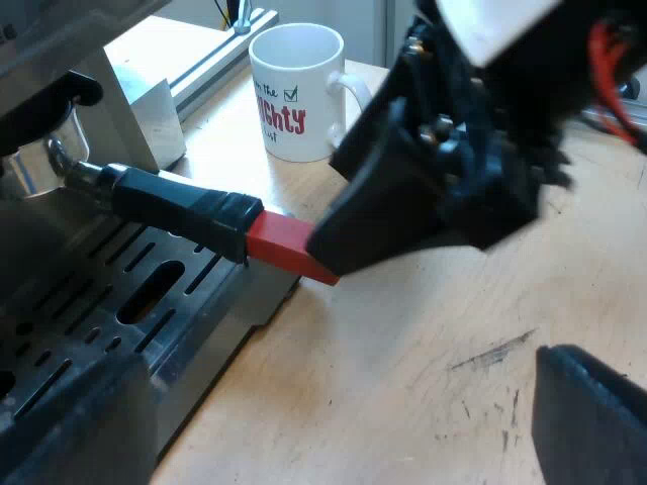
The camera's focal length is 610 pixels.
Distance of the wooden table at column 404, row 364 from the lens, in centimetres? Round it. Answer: I'd say 41 cm.
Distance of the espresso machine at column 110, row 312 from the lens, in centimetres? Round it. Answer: I'd say 37 cm.
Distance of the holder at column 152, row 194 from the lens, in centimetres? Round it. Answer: I'd say 29 cm.
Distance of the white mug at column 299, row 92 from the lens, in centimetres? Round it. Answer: I'd say 51 cm.
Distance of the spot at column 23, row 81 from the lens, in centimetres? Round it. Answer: I'd say 22 cm.
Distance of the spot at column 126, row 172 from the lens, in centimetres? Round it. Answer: I'd say 30 cm.
